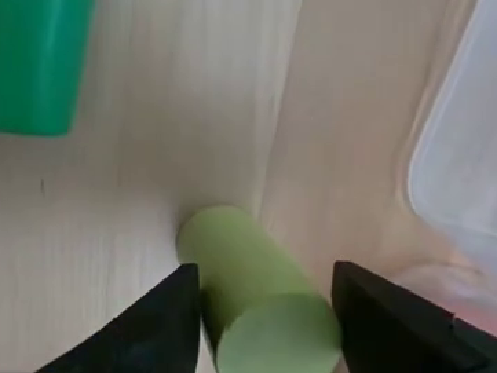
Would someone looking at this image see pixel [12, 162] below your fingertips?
no
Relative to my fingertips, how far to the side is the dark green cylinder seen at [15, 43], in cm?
5.4 cm to the left
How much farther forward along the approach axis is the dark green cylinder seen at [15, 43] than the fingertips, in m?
approximately 0.006 m
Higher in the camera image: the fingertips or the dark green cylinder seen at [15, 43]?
the dark green cylinder seen at [15, 43]
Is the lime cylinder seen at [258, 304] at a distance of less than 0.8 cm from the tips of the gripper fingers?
no
